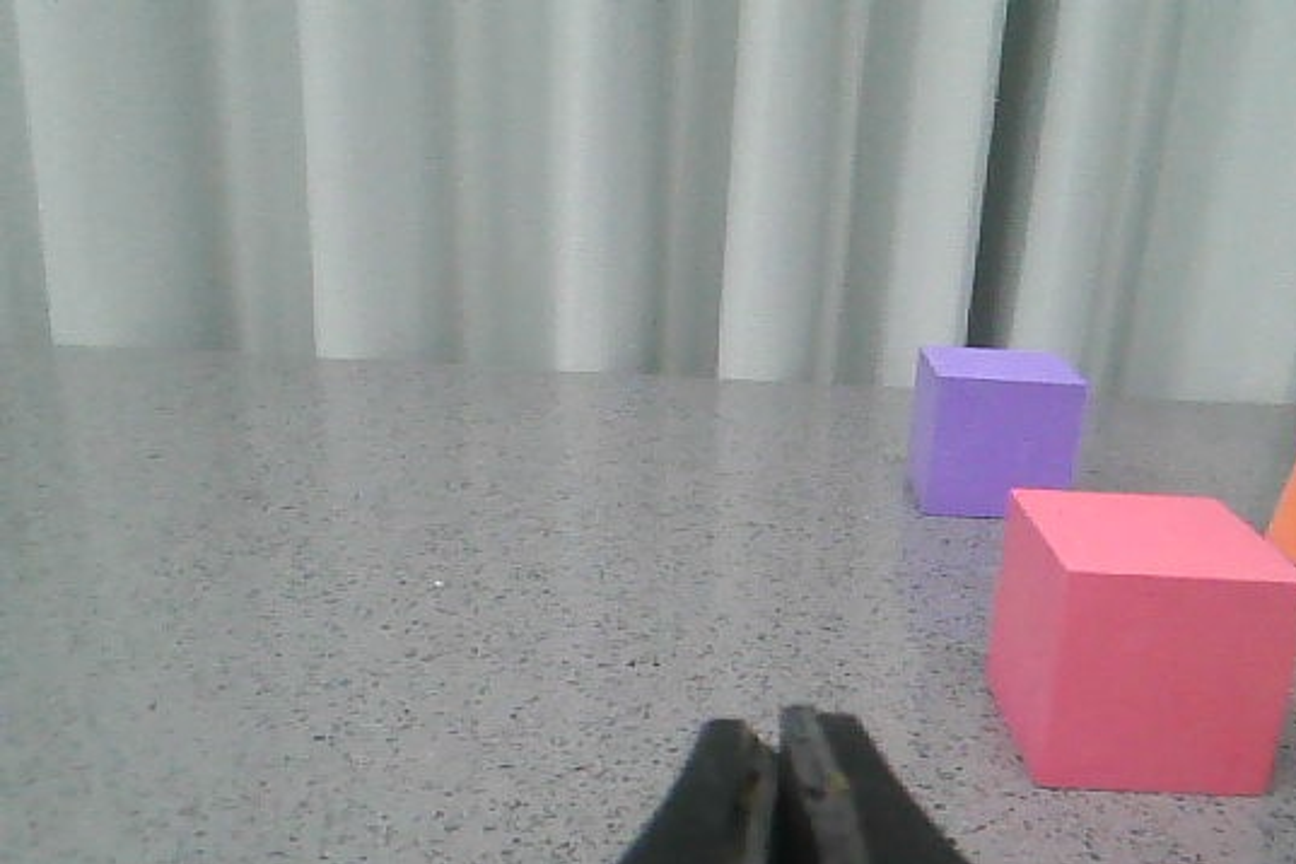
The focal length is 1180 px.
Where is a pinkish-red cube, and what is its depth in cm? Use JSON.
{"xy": [1145, 609], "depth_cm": 28.6}
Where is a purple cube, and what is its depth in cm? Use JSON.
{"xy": [995, 411], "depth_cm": 47.9}
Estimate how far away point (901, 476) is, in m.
0.541
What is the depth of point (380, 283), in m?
0.689
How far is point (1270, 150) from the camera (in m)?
0.686
